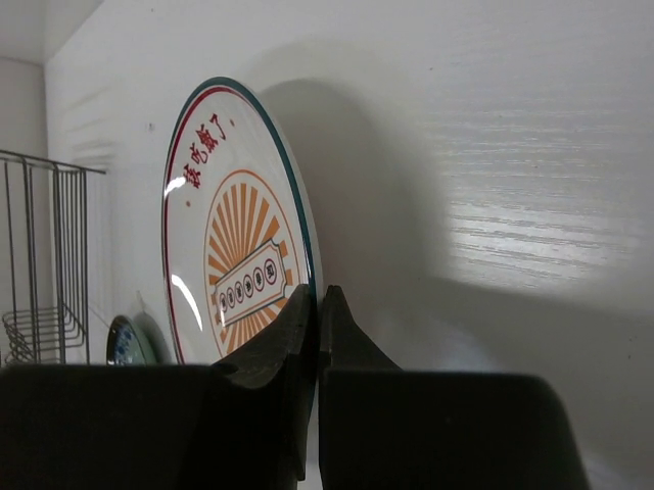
Point x=399, y=362 from point x=290, y=154, distance? (Unit: centimeters) Return JSON.
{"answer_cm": 9.0}
Assess if point x=193, y=61 is at a larger distance from the camera than point x=399, y=362. Return JSON.
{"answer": true}
If you measured from the camera, would point x=294, y=150 or point x=416, y=74 be closer? Return JSON.
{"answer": "point x=416, y=74"}
So how far away from us is point x=290, y=154 in this picture? (Unit: centimeters) Return JSON.
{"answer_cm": 14.2}
